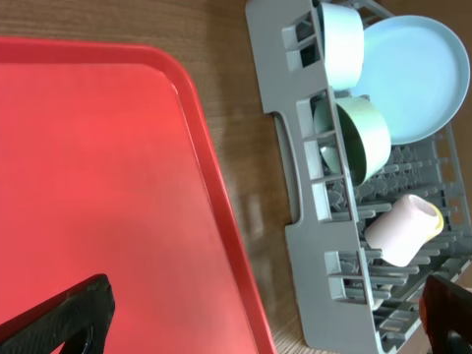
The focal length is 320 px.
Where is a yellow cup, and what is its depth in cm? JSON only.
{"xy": [440, 225], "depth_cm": 44.5}
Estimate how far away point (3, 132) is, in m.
0.228
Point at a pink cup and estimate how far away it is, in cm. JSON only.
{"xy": [399, 231], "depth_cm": 42.7}
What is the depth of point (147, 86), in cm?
31.1
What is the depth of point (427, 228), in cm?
42.4
